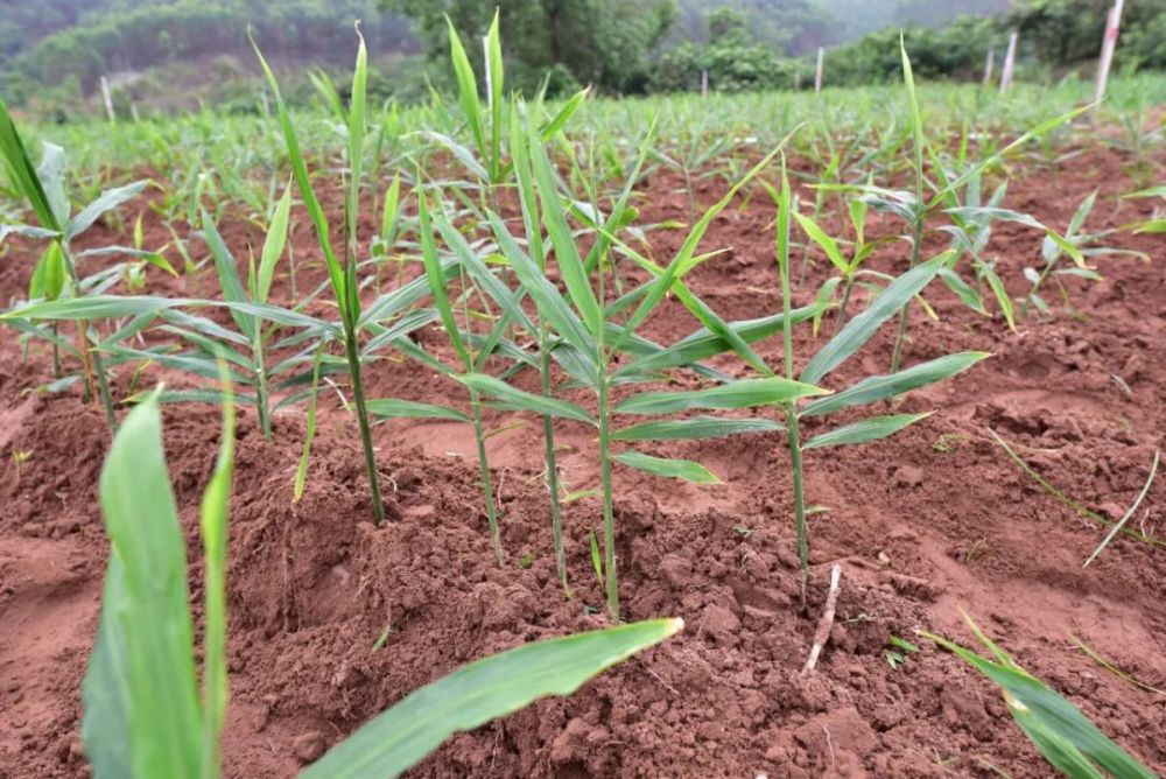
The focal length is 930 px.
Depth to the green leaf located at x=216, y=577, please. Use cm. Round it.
~36 centimeters
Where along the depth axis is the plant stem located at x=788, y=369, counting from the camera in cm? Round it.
~72 centimeters
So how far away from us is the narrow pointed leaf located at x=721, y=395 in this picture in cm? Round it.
~67 centimeters
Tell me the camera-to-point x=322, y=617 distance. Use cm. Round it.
~81 centimeters
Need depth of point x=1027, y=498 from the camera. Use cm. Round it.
~96 centimeters
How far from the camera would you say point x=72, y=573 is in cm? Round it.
~92 centimeters
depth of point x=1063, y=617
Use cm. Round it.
~84 centimeters
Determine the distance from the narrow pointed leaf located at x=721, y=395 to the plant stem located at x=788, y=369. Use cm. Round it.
~8 centimeters
